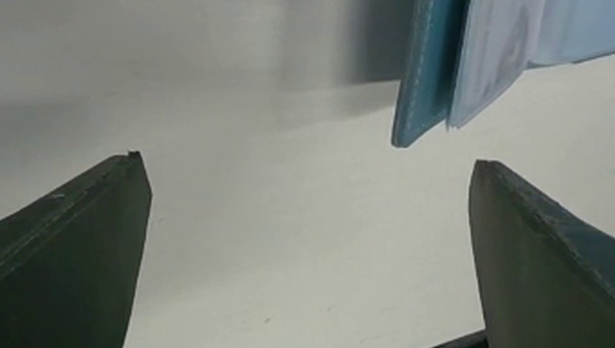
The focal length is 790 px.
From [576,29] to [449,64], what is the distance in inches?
2.97

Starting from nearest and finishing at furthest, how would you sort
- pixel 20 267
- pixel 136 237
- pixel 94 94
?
pixel 20 267
pixel 136 237
pixel 94 94

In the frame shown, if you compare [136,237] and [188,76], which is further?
[188,76]

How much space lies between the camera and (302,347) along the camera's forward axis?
0.862 ft

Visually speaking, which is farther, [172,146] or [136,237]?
[172,146]

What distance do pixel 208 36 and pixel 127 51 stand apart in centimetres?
2.0

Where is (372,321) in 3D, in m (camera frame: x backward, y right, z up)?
(-0.278, 0.023, -0.051)

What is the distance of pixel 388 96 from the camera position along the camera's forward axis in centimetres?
23.0

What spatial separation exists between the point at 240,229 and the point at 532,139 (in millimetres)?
119

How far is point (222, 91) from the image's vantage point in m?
0.196

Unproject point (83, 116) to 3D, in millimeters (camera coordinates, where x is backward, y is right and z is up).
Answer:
(-179, -51, 13)

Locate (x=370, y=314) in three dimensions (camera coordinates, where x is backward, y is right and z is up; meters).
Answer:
(-0.275, 0.022, -0.048)

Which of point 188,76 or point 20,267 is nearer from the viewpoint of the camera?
point 20,267

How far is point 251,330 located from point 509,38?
4.58 inches

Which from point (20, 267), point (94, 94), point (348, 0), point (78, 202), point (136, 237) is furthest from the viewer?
point (348, 0)

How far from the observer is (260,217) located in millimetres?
225

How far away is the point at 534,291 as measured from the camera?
10.2 cm

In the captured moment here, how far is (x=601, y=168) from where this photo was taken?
319 millimetres

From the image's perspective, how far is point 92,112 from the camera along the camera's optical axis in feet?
0.590

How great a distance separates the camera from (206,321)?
0.232m

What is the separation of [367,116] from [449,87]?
0.110 ft

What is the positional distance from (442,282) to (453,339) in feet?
0.125

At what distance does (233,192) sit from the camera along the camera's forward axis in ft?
0.704
